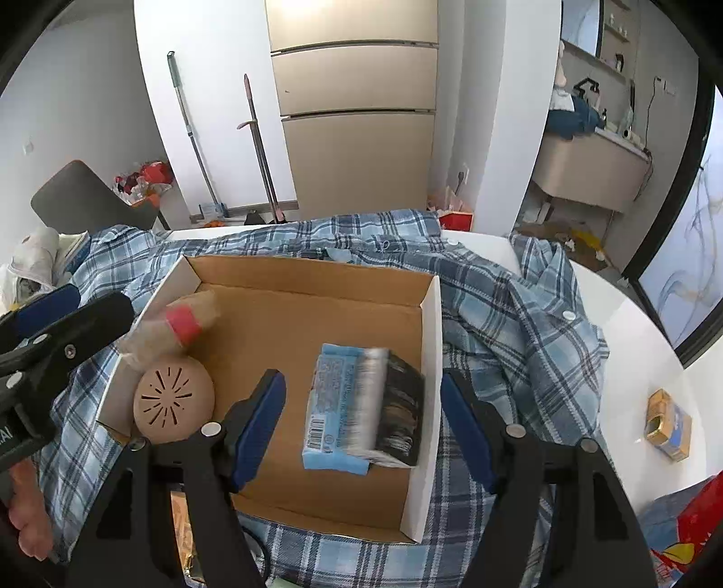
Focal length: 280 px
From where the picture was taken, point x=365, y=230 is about 31 centimeters away.
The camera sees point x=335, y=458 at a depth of 14 centimeters.
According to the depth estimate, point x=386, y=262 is 26 centimeters from the camera.
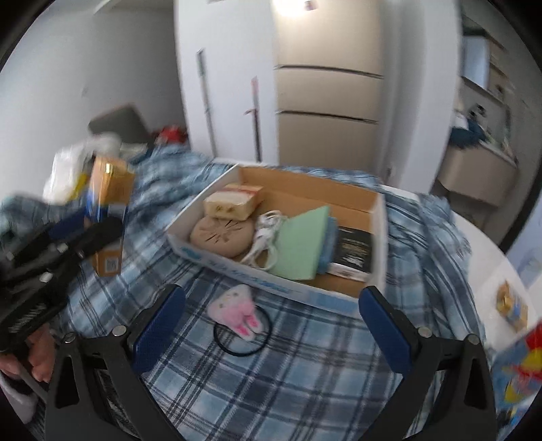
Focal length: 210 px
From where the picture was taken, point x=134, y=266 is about 24 centimeters away.
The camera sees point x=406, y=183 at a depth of 110 centimeters.
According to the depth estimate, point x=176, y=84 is 256 centimeters from the camera.
